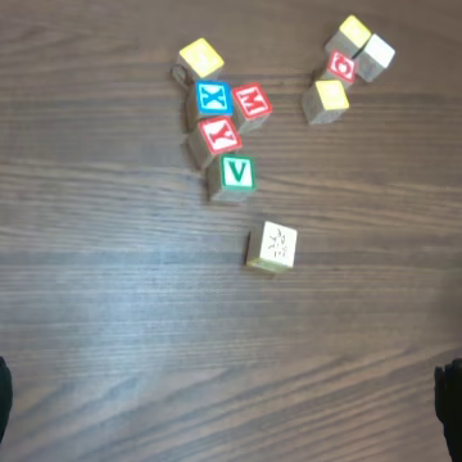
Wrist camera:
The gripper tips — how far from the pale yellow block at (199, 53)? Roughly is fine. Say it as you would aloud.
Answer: thirty-two centimetres
